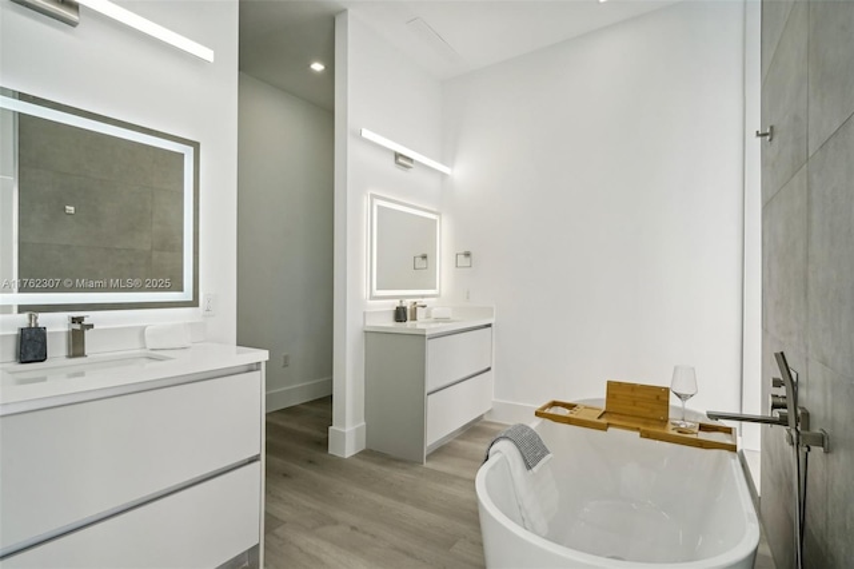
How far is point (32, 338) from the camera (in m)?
1.489
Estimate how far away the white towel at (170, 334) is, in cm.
183.2
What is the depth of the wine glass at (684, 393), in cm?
188.1
